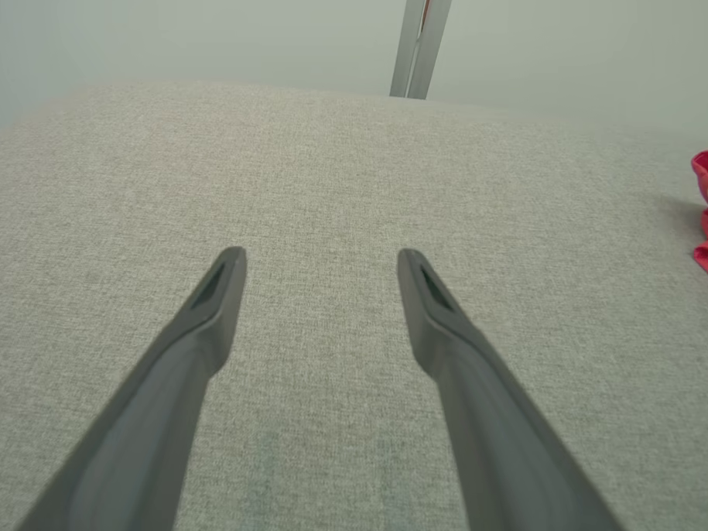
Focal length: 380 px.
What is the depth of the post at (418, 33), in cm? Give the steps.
Actual size ~ 7.6 cm
Edges: (401, 30), (441, 38)
Apparent size = sqrt((441 - 401)**2 + (38 - 30)**2) = 41 px
Distance from the camera = focal length * actual size / apparent size = 380 * 7.6 / 41 = 70.4 cm
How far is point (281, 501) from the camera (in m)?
0.142
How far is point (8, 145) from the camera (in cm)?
32.2
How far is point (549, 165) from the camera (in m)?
0.315
